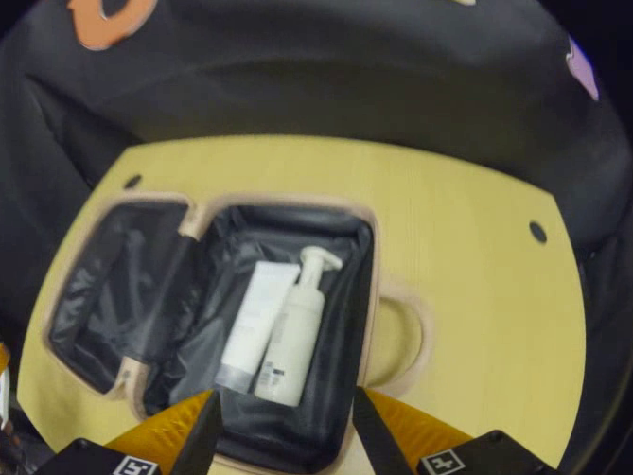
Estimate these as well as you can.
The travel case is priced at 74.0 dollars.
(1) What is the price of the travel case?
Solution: 74.0 dollars
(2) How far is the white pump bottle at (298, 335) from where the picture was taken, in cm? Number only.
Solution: 32.6
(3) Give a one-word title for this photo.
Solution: Toiletries
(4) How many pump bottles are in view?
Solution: Just one
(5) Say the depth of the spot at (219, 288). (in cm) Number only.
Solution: 38.1
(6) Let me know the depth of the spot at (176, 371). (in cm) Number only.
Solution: 30.7
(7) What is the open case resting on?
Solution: The open case is on a pale yellow wooden surface.
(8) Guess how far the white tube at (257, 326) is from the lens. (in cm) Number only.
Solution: 33.5
